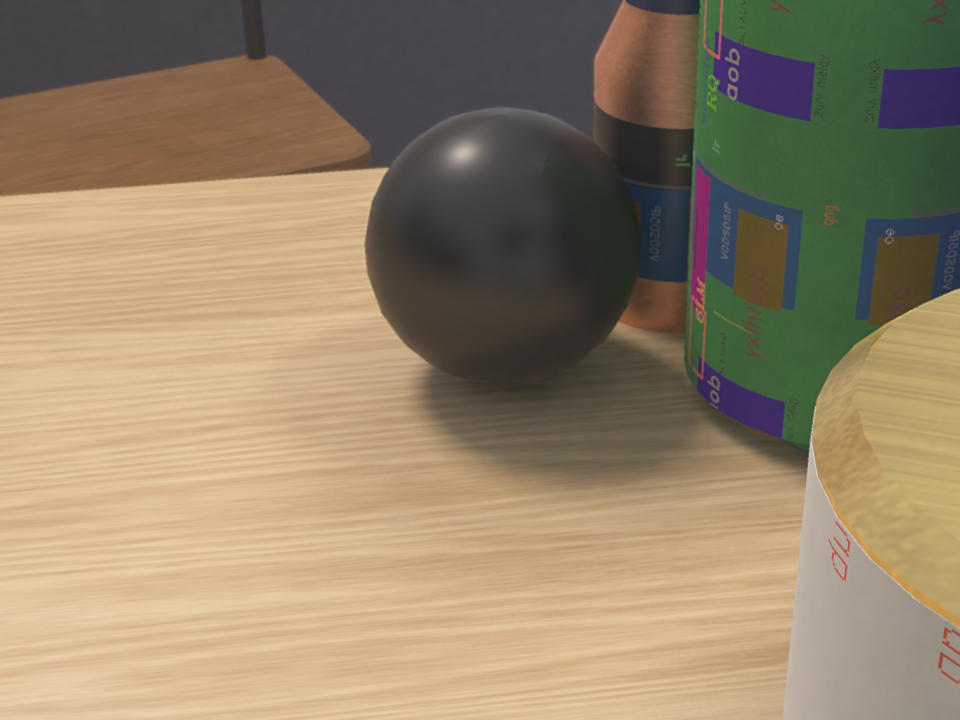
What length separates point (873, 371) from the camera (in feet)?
0.493

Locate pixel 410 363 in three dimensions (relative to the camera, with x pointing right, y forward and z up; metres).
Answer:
(-0.018, 0.369, -0.001)

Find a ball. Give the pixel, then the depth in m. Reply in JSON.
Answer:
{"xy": [503, 246], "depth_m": 0.317}

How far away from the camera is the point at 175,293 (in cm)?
40.6

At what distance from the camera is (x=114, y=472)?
33.2 cm

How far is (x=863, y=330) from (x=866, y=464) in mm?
173

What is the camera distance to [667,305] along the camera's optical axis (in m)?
0.374

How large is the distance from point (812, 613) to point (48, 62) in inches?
140.52

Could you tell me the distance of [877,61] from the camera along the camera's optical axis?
27.5 centimetres

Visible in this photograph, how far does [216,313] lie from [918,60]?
0.201 meters

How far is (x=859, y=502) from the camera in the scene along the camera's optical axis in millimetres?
136

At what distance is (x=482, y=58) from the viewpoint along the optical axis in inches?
133.60

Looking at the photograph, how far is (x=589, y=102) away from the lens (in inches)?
123.15

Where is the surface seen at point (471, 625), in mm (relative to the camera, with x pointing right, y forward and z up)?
(-2, 283, -52)

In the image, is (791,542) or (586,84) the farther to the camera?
(586,84)

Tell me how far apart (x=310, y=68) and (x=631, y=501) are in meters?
3.169

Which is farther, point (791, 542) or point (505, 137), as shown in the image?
point (505, 137)

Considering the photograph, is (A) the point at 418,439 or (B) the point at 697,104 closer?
(B) the point at 697,104
